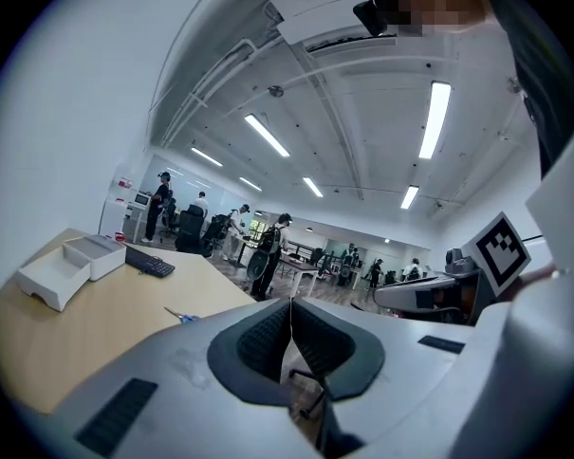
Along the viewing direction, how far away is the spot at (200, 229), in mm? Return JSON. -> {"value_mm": 2377}
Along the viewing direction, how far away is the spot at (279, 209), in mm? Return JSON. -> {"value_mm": 5944}
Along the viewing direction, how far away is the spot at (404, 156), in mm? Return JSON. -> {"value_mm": 2257}
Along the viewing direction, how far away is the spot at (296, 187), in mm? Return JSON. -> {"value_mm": 5836}
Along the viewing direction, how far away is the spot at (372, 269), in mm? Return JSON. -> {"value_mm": 5147}
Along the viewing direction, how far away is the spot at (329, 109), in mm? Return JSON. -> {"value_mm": 1927}
